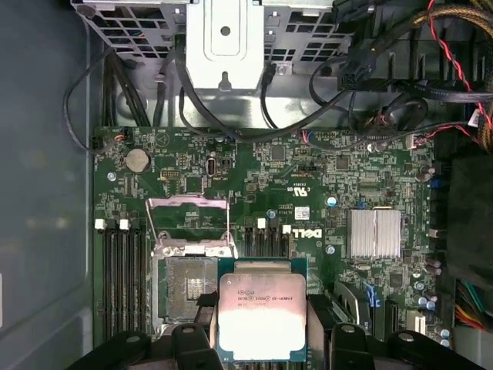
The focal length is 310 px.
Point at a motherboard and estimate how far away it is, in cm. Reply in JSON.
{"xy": [347, 211], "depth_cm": 27.4}
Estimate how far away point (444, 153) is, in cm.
26.2
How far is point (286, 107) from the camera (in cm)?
28.8
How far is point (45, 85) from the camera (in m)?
0.203
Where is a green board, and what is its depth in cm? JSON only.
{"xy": [283, 176], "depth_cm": 27.5}
